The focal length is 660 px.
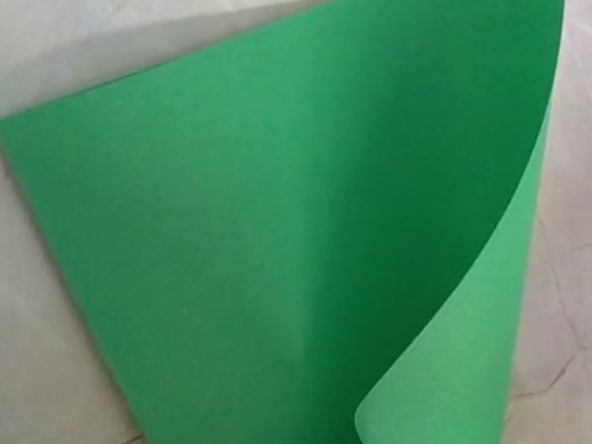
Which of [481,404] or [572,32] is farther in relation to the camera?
[572,32]

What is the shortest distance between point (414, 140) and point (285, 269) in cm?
2.6

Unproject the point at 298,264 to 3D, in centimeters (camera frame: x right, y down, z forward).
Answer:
(0.0, 0.6, 9.0)

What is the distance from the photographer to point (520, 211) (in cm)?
10.3

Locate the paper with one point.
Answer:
(291, 263)

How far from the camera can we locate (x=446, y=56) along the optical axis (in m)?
0.094

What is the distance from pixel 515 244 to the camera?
0.104 m

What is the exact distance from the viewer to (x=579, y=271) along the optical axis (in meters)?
0.154

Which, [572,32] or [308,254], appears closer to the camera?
[308,254]

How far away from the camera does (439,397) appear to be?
0.328 feet

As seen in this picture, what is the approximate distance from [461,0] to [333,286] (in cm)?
4.5

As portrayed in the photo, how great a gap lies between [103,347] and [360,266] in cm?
3.5

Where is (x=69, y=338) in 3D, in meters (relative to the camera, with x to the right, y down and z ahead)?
(-0.026, 0.013, 0.078)

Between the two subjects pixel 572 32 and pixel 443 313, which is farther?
pixel 572 32

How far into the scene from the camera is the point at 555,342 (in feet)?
0.494

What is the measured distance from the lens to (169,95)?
0.080 metres

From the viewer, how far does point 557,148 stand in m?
0.141

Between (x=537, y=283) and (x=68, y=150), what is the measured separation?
10.5 cm
